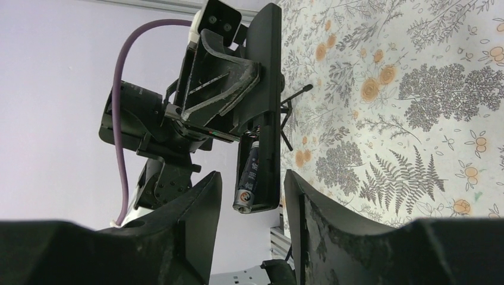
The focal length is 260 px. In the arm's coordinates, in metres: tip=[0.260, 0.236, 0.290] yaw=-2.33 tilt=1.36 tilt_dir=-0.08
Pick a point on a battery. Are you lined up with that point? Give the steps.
Battery: at (245, 189)
Going straight down, the gripper lands at: (253, 176)
Error right in the picture ≈ 0.008 m, ignoring height (the point only appears left of the landing spot because of the viewpoint)
Error up in the picture ≈ -0.005 m
Picture right, in the arm's axes = (cos(yaw), sin(yaw)) = (cos(-2.33), sin(-2.33)) = (-0.688, -0.725)
Picture up, in the arm's axes = (-sin(yaw), cos(yaw)) = (0.725, -0.688)
Move = error right × picture right + error up × picture up = 0.008 × (-0.688, -0.725) + (-0.005) × (0.725, -0.688) = (-0.009, -0.002) m
Goal = tip + move = (0.260, 0.236) + (-0.009, -0.002) = (0.251, 0.234) m
Distance to move = √((-0.009)² + (-0.002)²) = 0.009 m
Lined up (within 0.02 m)? 0.009 < 0.02, so yes
